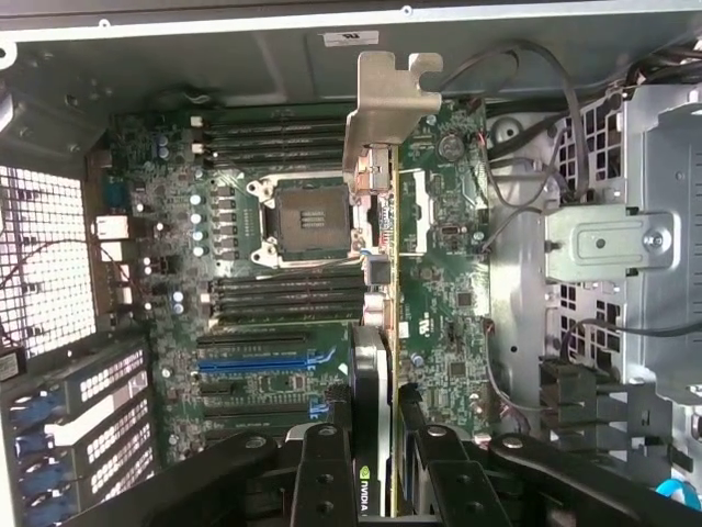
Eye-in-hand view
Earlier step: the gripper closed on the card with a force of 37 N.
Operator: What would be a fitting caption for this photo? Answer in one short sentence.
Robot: A robot gripper holds a graphics card over an open computer case.
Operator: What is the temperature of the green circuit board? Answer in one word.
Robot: Unknown
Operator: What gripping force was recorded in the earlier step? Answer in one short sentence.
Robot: The recorded gripping force was 37 N.
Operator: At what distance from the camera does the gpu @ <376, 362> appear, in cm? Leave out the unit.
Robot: 13.9
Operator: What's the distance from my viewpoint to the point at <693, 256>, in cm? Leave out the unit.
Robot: 28.1
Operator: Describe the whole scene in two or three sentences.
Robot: A black gripper holds an NVIDIA-branded card with a metal bracket above the inside of an open computer case. Below it is a green circuit board with a processor socket, memory slots and expansion slots, including a blue one. Cables and grey metal parts line the right side of the case.
